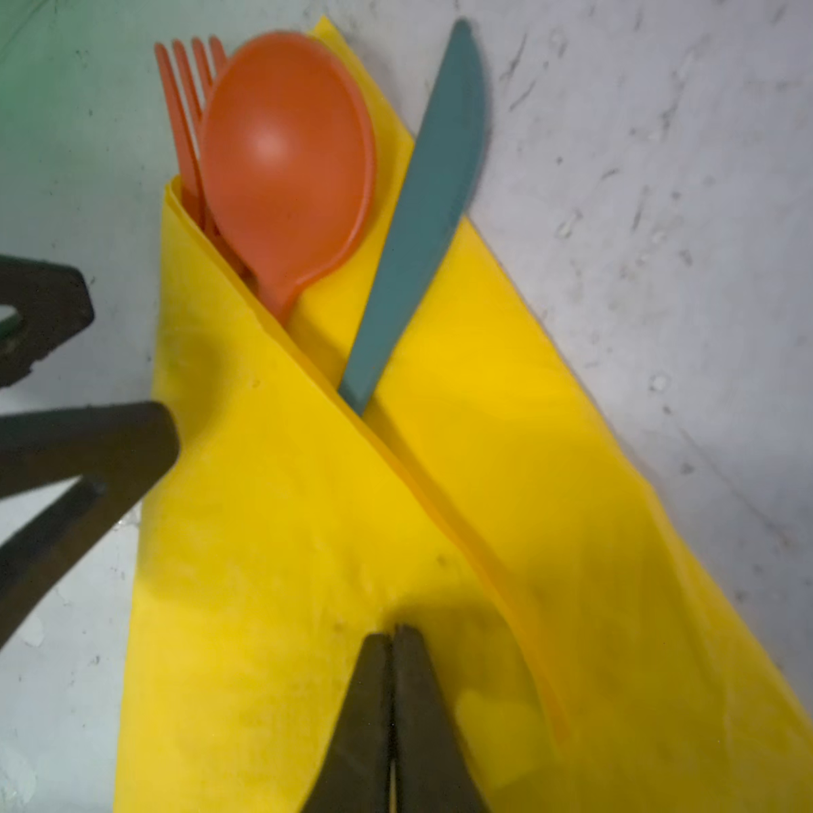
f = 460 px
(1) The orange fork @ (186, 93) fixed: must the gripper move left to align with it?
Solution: yes
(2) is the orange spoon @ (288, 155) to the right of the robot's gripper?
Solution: no
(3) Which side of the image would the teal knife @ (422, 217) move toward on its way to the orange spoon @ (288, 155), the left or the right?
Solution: left
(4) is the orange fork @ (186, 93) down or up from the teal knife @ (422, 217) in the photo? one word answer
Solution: up
